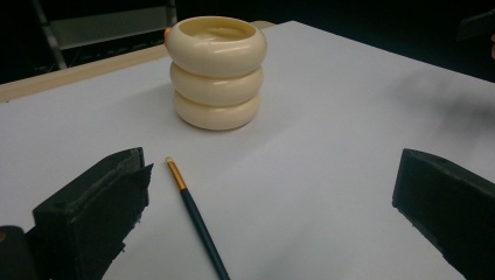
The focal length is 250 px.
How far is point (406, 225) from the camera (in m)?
0.217
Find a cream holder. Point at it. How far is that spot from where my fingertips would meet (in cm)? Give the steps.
Where the fingertips would meet: at (269, 156), depth ≈ 11.4 cm
Cream holder: at (215, 44), depth ≈ 23.0 cm
Forward = object depth - fingertip depth = 23.0 - 11.4 = 11.6 cm
Right of the fingertips ≈ -3.9 cm
Down from the fingertips ≈ -9.4 cm
Total distance = √(forward² + right² + down²) = √(11.6² + (-3.9)² + (-9.4)²) = 15.4 cm
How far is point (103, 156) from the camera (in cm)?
24.7
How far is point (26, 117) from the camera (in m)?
0.281
